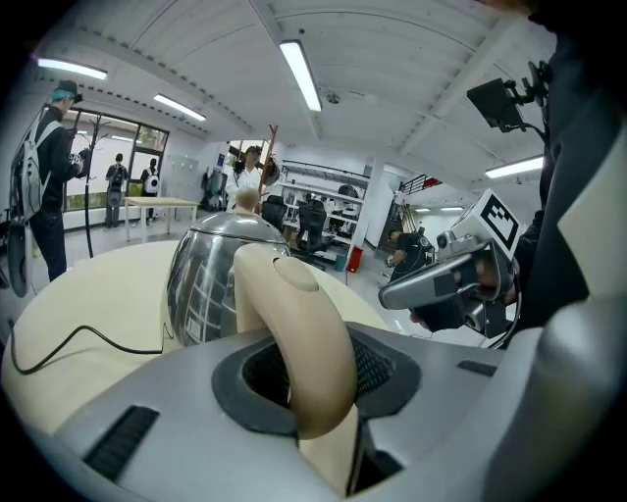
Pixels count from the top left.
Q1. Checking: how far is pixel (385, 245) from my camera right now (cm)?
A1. Close to 527 centimetres.

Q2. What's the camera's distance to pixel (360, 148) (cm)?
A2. That's 296 centimetres.

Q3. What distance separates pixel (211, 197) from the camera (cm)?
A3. Depth: 446 centimetres.

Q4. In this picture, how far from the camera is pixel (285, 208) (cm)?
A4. Depth: 291 centimetres.

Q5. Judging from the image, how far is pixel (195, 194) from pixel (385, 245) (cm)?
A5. Around 687 centimetres, point to point.

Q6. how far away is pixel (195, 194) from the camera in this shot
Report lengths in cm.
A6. Somewhere near 394 centimetres.

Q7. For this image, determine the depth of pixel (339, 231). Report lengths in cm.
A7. Around 335 centimetres.

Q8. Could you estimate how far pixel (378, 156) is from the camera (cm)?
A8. Roughly 291 centimetres.

